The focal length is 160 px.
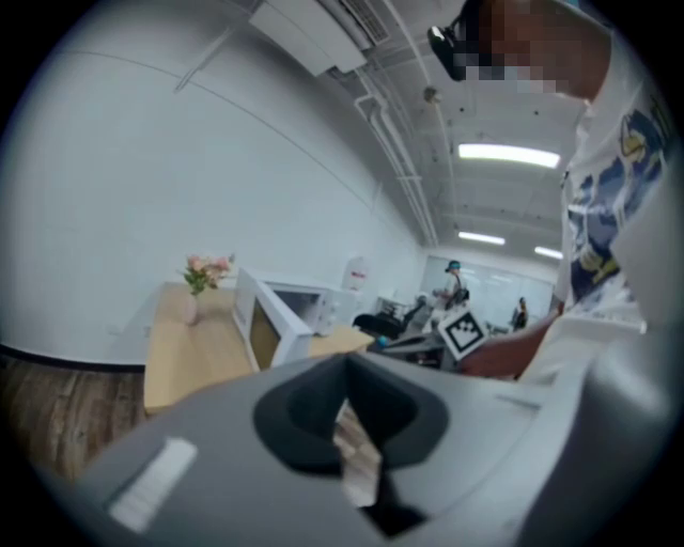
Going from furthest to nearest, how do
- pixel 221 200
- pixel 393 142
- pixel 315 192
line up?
1. pixel 393 142
2. pixel 315 192
3. pixel 221 200

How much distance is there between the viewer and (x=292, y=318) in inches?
11.03

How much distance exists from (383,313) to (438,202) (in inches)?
153.51

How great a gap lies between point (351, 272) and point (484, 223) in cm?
508.1

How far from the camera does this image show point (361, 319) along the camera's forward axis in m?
1.49

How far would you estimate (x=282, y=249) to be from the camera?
4.808 feet

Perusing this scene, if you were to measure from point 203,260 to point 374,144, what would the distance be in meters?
2.96

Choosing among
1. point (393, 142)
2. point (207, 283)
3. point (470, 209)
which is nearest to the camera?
point (207, 283)

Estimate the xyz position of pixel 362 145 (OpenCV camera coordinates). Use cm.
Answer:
(29.5, -192.4, 204.1)

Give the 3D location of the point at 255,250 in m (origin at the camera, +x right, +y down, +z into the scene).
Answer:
(-0.734, -0.195, 1.255)

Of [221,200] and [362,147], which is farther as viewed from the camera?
[362,147]

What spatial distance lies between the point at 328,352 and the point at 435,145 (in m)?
3.84

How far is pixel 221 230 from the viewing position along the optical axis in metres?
0.99

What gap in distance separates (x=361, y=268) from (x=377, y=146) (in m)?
2.16

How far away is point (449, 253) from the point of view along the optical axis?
17.402 feet

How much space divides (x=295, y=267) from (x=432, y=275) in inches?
214.81

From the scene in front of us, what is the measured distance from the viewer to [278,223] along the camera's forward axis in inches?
53.80

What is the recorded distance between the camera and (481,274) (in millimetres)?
4517

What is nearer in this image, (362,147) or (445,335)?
(445,335)

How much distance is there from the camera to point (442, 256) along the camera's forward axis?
541.9 centimetres

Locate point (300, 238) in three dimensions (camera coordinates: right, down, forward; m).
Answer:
(-0.434, -0.359, 1.605)

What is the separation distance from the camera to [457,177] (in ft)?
9.17

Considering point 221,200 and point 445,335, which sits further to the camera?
point 221,200
